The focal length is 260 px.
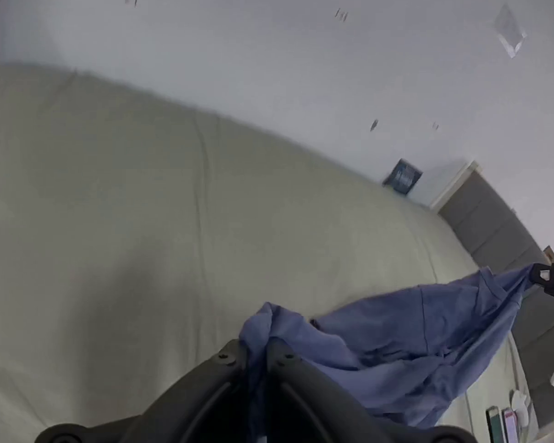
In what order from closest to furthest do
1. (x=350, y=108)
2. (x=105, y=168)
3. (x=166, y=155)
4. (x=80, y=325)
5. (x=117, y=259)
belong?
(x=80, y=325), (x=117, y=259), (x=105, y=168), (x=166, y=155), (x=350, y=108)

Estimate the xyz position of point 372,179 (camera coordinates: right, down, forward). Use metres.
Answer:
(0.425, -0.186, 1.103)

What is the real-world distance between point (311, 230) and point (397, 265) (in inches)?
11.10

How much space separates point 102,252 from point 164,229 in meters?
0.12

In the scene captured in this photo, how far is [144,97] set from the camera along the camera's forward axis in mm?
775

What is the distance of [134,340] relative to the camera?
0.26 metres

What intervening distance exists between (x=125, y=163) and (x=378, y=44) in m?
0.88

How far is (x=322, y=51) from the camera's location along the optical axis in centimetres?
74.9

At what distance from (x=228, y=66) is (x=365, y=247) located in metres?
0.70

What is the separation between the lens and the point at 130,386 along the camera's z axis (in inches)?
8.59

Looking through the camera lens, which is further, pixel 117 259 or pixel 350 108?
pixel 350 108

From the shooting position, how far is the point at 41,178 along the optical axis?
351mm

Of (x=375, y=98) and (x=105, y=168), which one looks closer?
(x=105, y=168)

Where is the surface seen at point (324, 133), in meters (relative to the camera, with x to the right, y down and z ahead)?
(0.184, -0.331, 0.944)

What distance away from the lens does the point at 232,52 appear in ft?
2.36

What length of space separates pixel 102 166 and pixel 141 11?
1.857 feet

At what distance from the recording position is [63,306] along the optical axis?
9.35 inches

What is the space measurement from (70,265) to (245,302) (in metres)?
0.26

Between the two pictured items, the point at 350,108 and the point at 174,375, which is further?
the point at 350,108

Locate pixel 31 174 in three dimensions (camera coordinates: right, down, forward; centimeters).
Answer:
(-46.5, -9.6, 34.4)

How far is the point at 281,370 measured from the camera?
0.265 ft

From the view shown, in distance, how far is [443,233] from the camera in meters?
1.11

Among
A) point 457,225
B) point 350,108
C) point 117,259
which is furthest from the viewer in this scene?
point 457,225
